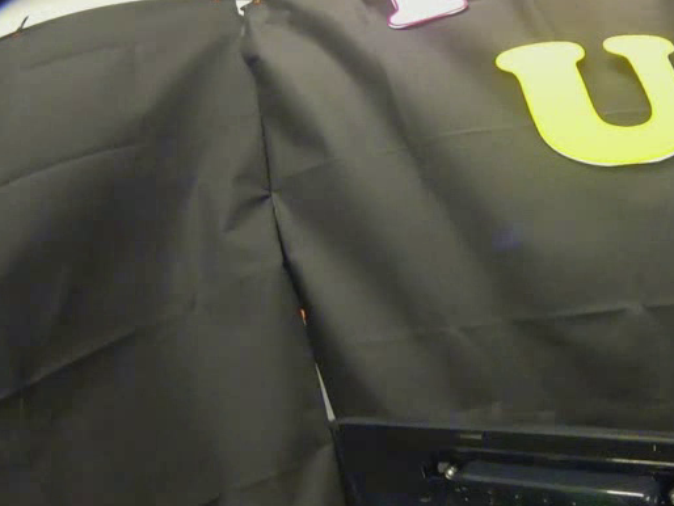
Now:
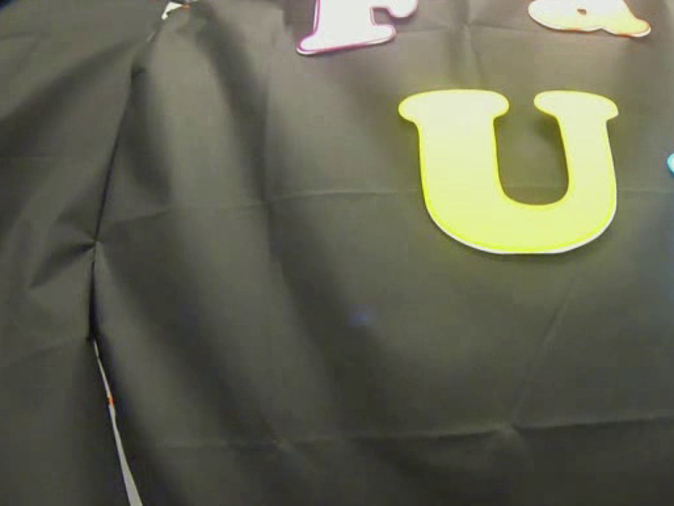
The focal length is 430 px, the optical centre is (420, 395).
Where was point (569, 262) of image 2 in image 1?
[667, 169]
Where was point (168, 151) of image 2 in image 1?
[310, 115]
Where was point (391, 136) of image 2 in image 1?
[496, 85]
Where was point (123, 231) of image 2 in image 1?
[295, 181]
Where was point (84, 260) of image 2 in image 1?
[265, 207]
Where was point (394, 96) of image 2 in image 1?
[488, 53]
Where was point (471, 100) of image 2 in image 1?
[553, 50]
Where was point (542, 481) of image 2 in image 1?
[669, 356]
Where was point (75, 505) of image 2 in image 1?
[279, 396]
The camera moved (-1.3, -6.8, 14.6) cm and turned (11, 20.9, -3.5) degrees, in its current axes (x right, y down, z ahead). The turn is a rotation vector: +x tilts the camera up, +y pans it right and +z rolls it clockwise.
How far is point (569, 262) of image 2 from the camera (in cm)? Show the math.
Same point in image 1: (667, 169)
Lens distortion: too large to triangulate
Estimated depth ≈ 54.8 cm
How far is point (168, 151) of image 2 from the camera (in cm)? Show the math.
Same point in image 1: (310, 115)
Lens distortion: too large to triangulate
Estimated depth ≈ 46.5 cm
